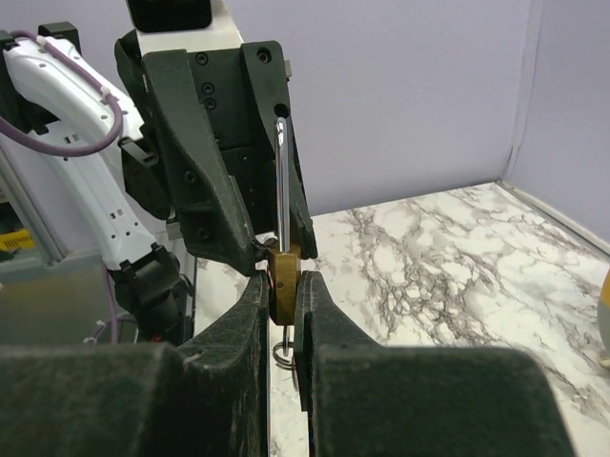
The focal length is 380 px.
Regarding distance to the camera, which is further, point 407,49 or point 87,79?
point 407,49

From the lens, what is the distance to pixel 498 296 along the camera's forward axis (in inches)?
23.33

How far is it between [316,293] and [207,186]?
0.071 meters

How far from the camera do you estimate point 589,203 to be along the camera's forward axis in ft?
2.308

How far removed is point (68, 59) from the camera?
370 mm

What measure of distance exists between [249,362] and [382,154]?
818 millimetres

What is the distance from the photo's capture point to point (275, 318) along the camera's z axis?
3.73 inches

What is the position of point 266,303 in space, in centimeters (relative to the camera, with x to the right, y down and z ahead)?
(-1.2, 2.1, 10.8)

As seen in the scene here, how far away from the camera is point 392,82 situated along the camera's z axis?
2.484 ft

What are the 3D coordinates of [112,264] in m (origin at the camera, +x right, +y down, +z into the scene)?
(-0.257, 0.045, 0.494)

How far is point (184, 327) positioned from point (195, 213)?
0.453 metres

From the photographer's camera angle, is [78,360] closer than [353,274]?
Yes

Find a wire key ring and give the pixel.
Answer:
(284, 352)

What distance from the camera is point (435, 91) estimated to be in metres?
0.785

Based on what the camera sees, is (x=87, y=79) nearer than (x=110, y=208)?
Yes

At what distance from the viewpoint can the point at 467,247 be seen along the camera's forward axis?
70.3 cm

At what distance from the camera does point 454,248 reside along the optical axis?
0.704 metres

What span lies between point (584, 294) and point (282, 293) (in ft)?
2.096
